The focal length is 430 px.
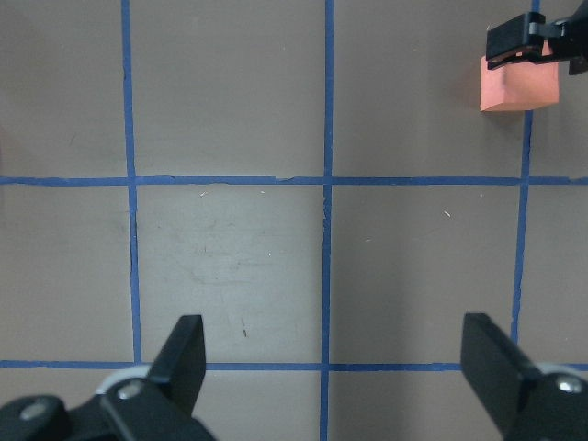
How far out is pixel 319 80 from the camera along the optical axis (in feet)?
1.654

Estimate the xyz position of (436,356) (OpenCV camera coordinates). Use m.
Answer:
(0.171, 0.175, 0.543)

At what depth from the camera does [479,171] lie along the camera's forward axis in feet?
1.694

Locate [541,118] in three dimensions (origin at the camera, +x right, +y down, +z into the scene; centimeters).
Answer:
(28.5, -12.0, 51.0)

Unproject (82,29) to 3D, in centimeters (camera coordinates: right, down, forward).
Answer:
(-25.5, -22.0, 49.7)

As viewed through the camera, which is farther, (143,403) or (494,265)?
(494,265)

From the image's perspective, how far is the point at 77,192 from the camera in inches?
20.44

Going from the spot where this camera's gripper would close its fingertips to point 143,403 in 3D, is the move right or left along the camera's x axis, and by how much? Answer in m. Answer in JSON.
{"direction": "left", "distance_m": 0.046}

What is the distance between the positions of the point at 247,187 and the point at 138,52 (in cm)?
20.1

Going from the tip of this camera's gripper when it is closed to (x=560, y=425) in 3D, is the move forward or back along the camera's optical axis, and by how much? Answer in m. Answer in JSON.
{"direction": "back", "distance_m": 0.078}

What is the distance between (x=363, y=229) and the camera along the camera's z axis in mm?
524

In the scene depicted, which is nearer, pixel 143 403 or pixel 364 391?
pixel 143 403

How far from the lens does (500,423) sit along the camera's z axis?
0.380 ft

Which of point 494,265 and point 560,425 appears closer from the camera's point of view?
point 560,425

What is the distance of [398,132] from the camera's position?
51.1cm

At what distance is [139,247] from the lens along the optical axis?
20.75 inches

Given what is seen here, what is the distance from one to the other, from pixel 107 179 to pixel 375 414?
0.445 meters

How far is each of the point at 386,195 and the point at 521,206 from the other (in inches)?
6.50

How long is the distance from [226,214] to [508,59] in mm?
338

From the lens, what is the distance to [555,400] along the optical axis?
3.68 inches

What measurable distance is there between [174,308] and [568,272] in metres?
0.491

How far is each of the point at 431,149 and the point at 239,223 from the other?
24.8cm

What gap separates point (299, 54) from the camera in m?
0.501

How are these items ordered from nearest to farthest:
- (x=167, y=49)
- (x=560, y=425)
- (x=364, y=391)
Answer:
(x=560, y=425) → (x=167, y=49) → (x=364, y=391)

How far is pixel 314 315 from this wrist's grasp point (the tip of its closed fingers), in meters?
0.387

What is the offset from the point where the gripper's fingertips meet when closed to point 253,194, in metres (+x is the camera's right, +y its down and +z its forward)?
(-0.070, -0.068, 0.361)

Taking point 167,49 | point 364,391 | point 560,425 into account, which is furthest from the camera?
point 364,391
